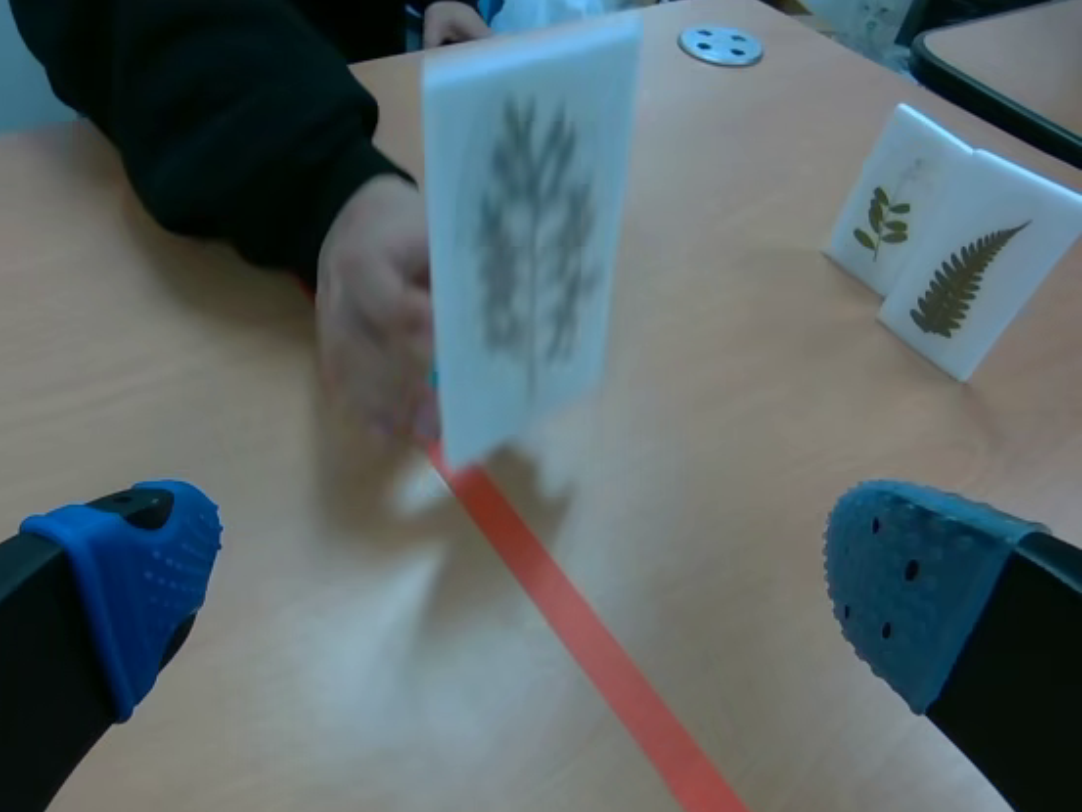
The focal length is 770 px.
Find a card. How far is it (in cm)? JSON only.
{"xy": [527, 114], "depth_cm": 23.2}
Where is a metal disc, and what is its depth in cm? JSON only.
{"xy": [722, 45], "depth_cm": 62.4}
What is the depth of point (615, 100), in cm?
25.2
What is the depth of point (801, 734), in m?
0.29
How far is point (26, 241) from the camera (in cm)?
42.5
